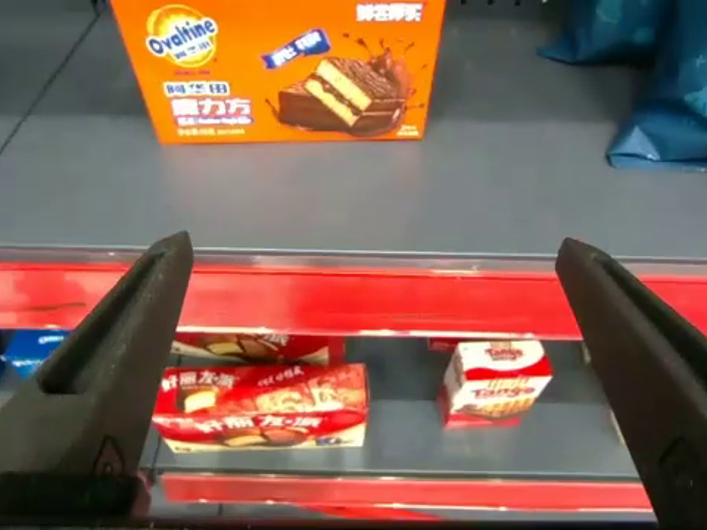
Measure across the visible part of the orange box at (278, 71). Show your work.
Real span ≈ 17.4 cm
Endpoints: (136, 71), (433, 71)
Span in pixels = 433 - 136 = 297 px
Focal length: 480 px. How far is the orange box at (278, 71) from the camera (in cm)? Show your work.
Distance = focal length · real span / span in pixels = 480 · 17.4 / 297 = 28.1 cm
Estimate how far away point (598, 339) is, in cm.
10.4
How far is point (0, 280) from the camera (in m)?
0.260
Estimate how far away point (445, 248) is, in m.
0.266
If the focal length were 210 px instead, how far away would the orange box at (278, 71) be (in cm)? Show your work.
Distance = focal length · real span / span in pixels = 210 · 17.4 / 297 = 12.3 cm
